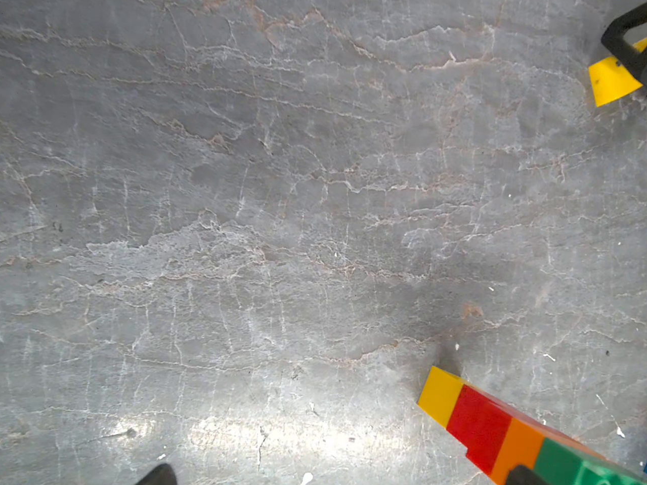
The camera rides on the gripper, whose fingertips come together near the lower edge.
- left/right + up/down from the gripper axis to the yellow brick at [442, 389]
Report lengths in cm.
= right 7.3 / down 8.6
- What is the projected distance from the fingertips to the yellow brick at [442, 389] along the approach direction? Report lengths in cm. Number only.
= 12.5
